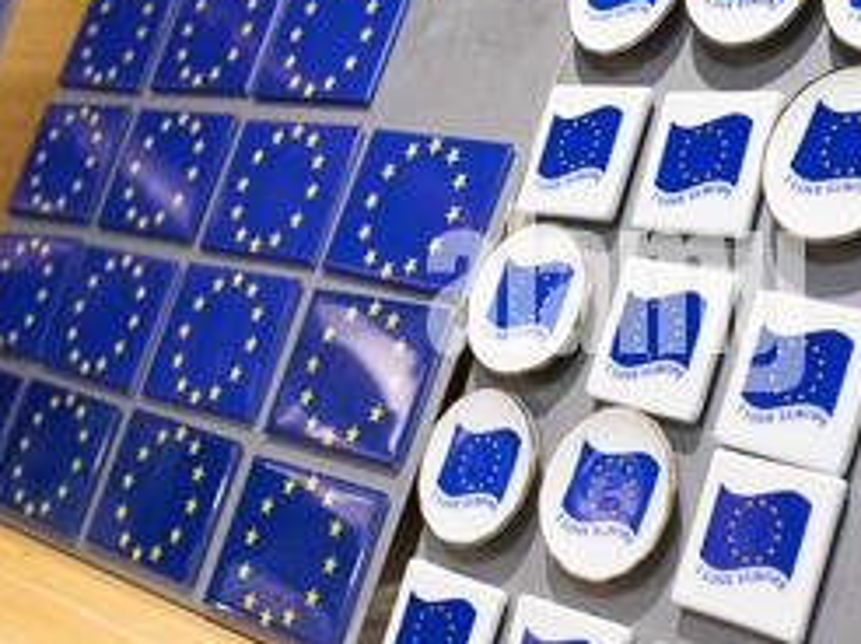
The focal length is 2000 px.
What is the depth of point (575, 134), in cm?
62.3
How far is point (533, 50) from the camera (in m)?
0.663
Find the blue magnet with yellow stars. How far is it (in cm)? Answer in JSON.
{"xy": [295, 554], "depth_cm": 64.1}
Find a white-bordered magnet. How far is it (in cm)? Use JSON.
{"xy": [761, 544], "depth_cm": 53.3}
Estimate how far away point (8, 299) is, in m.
0.816
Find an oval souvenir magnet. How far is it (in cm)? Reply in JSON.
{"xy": [845, 152], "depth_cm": 55.4}
